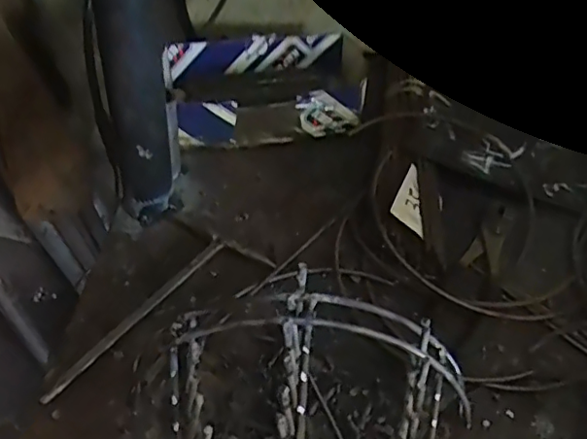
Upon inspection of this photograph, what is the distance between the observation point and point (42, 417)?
1.417 ft

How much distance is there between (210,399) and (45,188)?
0.802 metres

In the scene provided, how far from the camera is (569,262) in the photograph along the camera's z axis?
566 millimetres

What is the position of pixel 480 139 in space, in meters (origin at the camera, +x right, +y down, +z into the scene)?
(0.210, -0.090, 0.648)

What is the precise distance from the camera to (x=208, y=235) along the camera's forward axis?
0.564m

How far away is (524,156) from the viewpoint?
641mm

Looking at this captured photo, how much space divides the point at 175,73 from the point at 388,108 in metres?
0.265

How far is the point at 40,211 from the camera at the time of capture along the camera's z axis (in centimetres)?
112.9

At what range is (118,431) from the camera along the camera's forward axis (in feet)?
1.417

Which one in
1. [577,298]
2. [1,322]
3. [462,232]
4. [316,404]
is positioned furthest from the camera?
[1,322]

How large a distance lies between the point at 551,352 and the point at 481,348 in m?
0.058

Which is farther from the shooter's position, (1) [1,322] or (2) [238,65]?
(1) [1,322]

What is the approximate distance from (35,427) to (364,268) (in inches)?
11.99

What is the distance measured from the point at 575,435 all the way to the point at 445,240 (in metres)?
0.200

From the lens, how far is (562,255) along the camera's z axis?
22.44 inches

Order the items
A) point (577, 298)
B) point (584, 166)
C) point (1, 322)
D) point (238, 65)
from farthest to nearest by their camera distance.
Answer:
point (1, 322), point (238, 65), point (584, 166), point (577, 298)

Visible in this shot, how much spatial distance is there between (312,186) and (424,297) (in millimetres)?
180

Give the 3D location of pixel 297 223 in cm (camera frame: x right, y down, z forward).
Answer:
(0.4, 0.4, 59.4)

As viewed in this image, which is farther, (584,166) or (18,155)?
(18,155)

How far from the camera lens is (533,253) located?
1.868ft

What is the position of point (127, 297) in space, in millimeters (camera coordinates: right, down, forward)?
(-148, 70, 518)

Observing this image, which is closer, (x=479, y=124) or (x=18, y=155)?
(x=479, y=124)

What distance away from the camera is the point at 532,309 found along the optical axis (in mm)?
518
